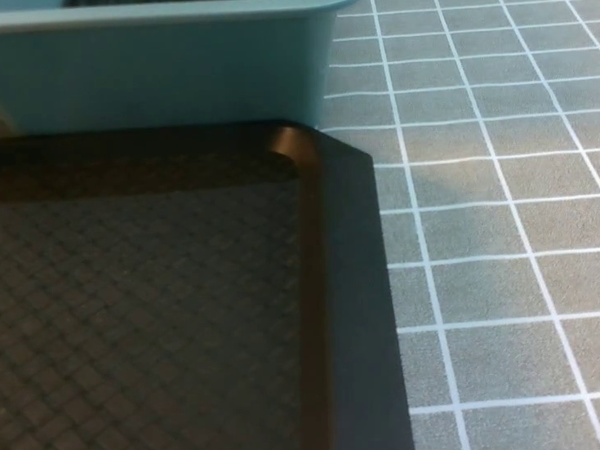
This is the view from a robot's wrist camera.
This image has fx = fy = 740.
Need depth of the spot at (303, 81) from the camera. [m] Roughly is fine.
0.41
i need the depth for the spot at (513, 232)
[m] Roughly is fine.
0.36
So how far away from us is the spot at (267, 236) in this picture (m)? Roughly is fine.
0.36
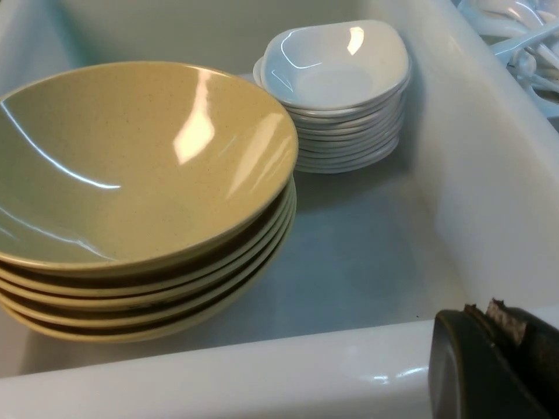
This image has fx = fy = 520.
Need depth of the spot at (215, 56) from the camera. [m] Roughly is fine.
0.63
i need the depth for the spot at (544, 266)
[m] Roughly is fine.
0.30
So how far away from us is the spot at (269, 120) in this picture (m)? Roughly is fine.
0.38
